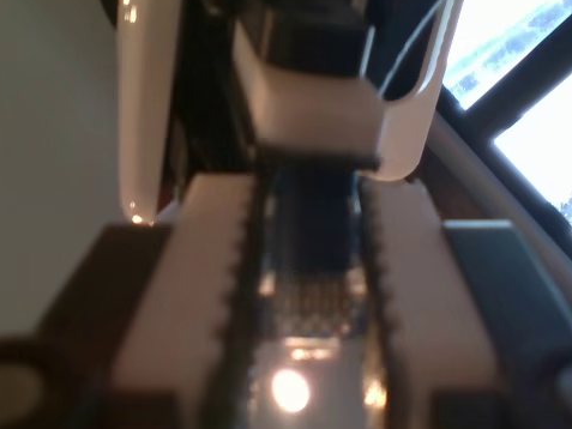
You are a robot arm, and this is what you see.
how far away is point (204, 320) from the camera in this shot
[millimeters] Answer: Point (204, 320) sits about 80 millimeters away.
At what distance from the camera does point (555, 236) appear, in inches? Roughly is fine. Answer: About 94 inches.
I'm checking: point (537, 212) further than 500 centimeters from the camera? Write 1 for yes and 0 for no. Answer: 0
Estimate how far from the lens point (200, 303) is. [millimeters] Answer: The depth is 82 millimeters.
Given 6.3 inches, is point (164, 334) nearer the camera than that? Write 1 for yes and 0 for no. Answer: 1
